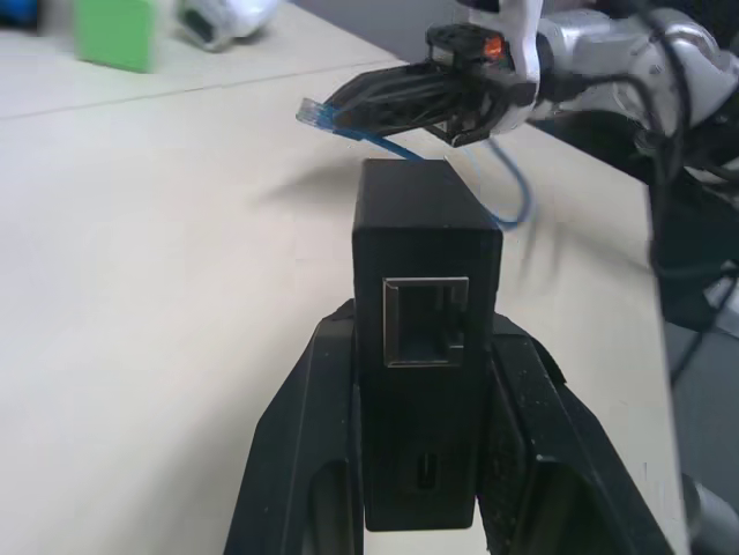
The true width of the small black box seen at <426, 290> is 0.8 inches.
The longest side of the small black box seen at <426, 290> is approximately 2.9 inches.
